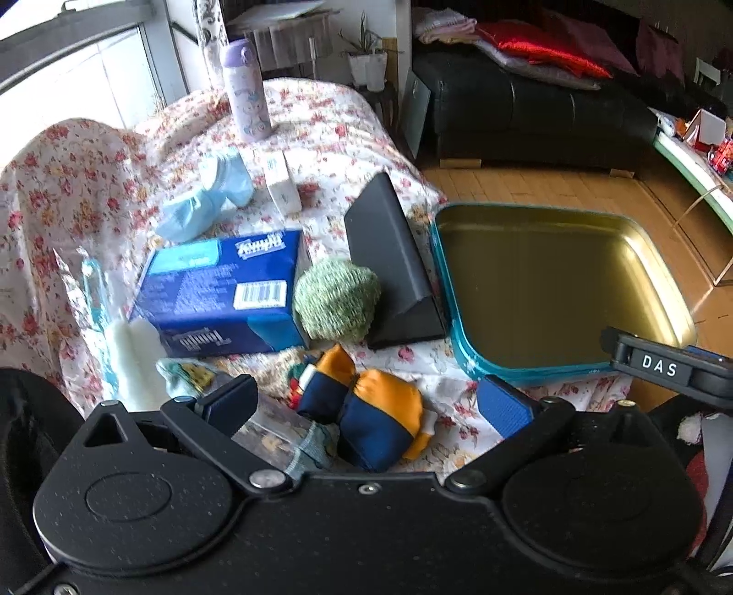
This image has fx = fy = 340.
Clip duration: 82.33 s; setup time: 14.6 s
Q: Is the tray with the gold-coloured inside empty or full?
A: Empty
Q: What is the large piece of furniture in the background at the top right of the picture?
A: A black sofa
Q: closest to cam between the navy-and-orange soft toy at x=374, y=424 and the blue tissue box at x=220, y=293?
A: The navy-and-orange soft toy
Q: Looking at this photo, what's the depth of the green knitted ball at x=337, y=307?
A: 22.5 cm
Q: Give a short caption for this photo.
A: Robot gripper over a cluttered table
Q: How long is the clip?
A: 82.33 s
